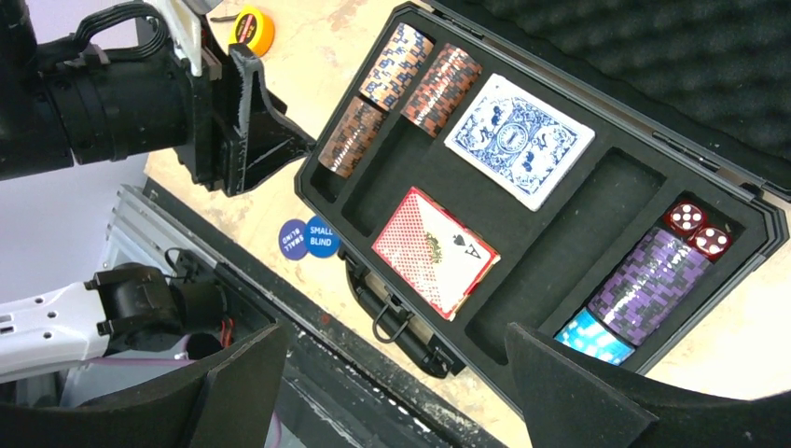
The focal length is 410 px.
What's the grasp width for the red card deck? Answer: Looks like 64mm.
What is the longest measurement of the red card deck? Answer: I'd guess 90mm.
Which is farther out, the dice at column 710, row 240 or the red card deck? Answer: The red card deck sits farther back.
